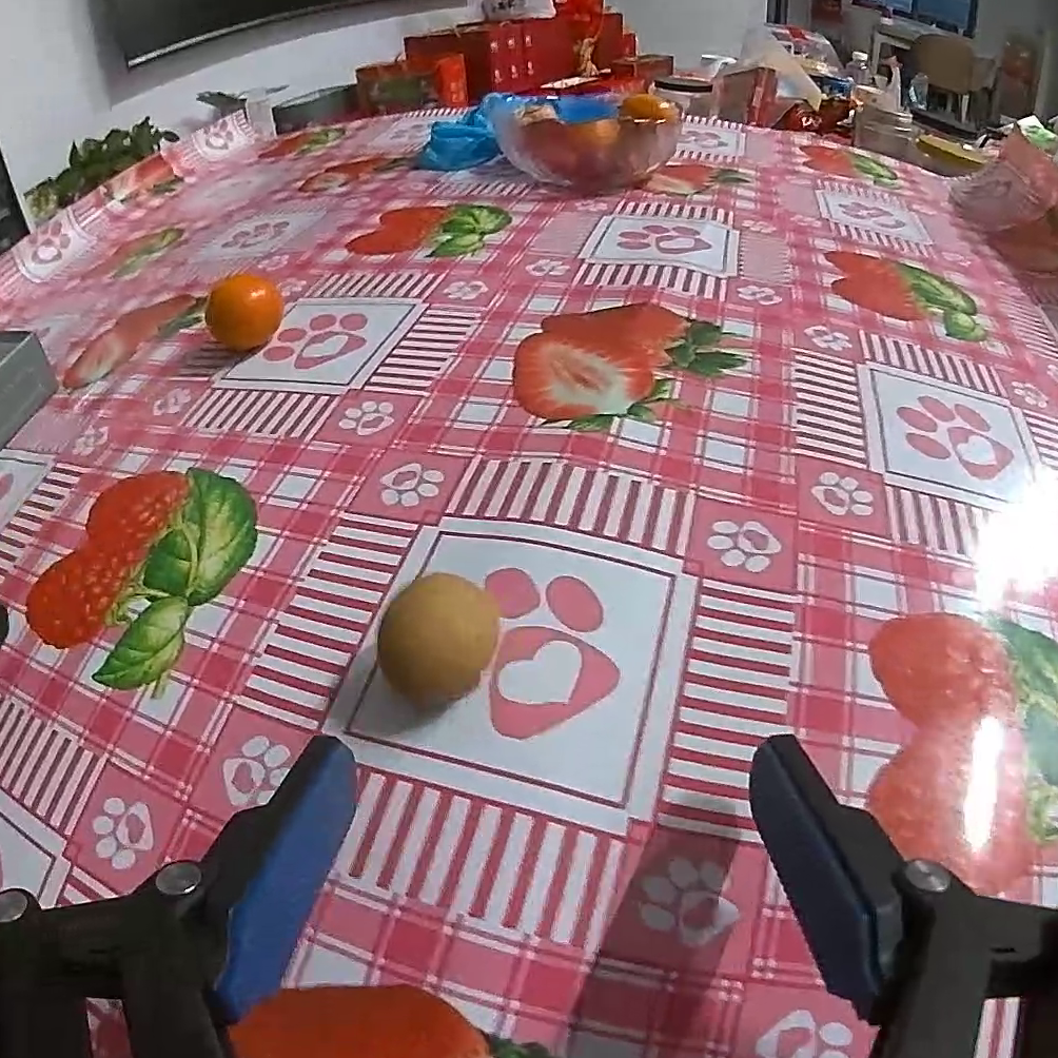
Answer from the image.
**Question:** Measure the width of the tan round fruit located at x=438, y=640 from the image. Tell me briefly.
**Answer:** My estimate is 2.4 centimetres.

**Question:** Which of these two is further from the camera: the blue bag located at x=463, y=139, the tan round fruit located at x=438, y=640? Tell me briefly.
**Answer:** That's the blue bag.

